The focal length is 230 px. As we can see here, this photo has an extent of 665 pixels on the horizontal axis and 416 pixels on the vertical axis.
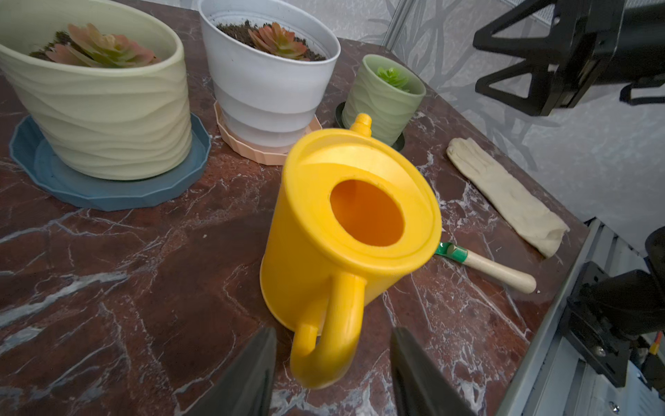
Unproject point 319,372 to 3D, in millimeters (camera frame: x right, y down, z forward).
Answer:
(-5, 66, 99)

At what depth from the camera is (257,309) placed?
0.609 feet

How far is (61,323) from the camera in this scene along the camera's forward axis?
0.472 ft

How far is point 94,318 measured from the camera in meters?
0.150

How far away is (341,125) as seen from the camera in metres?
0.367

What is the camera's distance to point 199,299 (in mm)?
176

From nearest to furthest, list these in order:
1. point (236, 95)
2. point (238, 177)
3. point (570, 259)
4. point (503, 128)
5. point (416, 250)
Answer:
point (416, 250) < point (236, 95) < point (238, 177) < point (570, 259) < point (503, 128)

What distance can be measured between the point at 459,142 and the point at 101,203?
542 millimetres

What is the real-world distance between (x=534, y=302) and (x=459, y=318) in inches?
5.43

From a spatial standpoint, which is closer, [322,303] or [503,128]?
[322,303]

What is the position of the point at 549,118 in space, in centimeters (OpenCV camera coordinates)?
(51.5, -19.4, 54.9)

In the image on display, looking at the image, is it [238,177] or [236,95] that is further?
[238,177]

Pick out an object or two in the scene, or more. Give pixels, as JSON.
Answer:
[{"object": "can", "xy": [345, 216]}]

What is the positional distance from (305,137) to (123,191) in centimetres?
17.3

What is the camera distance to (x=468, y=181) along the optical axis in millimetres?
427

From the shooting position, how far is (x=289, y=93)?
0.688ft

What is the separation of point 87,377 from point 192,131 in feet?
0.691

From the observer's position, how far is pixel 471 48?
0.637 m
